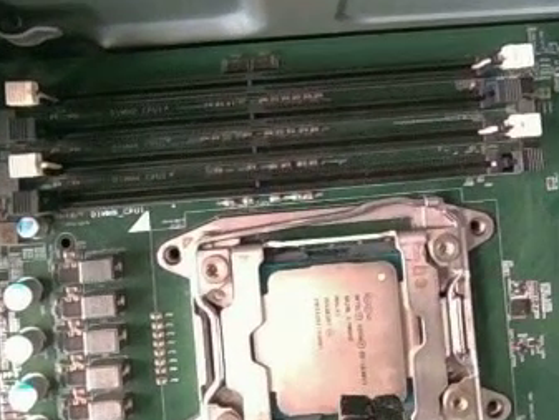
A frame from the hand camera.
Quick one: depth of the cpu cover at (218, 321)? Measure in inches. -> Around 8 in.
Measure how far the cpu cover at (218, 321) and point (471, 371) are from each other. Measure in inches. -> 3 in or so.
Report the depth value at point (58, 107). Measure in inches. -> 8 in, roughly.
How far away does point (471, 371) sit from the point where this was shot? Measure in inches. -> That's 8 in.
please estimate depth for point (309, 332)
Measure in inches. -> Roughly 8 in.
